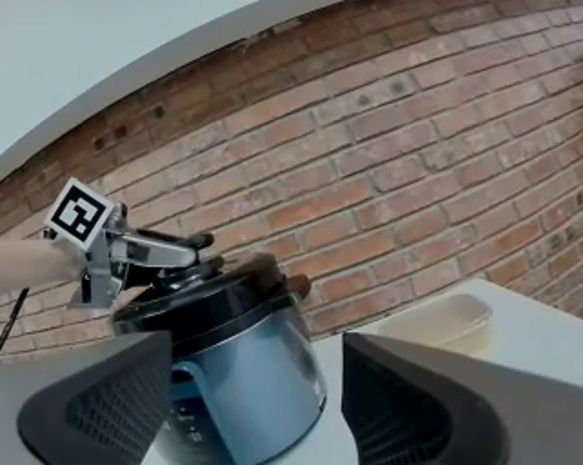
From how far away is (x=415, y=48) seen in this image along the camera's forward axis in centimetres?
53.1

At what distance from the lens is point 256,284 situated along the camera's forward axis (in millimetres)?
295

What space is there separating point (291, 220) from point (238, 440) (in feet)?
1.330

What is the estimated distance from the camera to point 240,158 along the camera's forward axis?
1.868 ft

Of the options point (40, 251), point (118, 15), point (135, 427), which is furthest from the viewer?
point (118, 15)

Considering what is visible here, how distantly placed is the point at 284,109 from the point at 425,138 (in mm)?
310

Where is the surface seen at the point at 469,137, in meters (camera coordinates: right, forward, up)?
(0.396, 0.540, 0.198)

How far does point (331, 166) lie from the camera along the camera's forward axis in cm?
56.1

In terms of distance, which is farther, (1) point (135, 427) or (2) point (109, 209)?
(2) point (109, 209)

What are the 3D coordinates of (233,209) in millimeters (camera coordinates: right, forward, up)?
(-124, 577, 48)

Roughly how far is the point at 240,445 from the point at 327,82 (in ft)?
2.092

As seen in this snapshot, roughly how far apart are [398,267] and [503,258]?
0.831 ft

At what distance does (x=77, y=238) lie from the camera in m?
0.254

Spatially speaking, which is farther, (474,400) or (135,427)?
(135,427)

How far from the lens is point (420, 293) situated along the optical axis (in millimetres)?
569

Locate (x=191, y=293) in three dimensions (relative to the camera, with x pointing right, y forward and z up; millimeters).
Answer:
(-103, 274, -66)

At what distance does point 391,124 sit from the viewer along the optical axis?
548 millimetres

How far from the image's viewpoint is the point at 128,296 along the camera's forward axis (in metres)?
0.602

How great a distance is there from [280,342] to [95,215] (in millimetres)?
254

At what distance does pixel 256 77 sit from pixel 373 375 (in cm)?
61.6

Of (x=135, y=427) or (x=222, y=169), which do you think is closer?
(x=135, y=427)

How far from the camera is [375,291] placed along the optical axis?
57.4 cm

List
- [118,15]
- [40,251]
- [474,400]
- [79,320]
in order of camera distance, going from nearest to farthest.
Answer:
[474,400] → [40,251] → [118,15] → [79,320]
